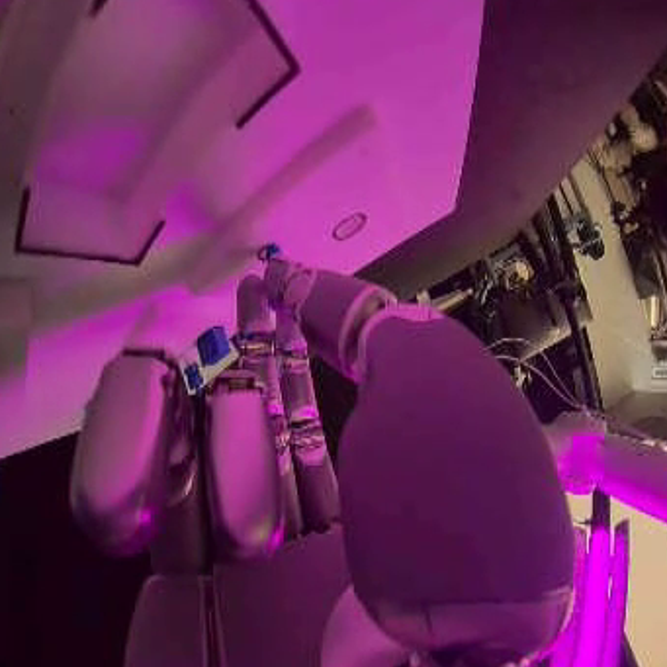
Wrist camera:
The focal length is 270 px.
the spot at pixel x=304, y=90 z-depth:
7.3 centimetres
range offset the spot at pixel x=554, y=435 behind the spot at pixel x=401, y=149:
20.8 centimetres
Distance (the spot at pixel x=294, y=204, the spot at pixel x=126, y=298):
8.7 centimetres
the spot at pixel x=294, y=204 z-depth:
11.8 centimetres
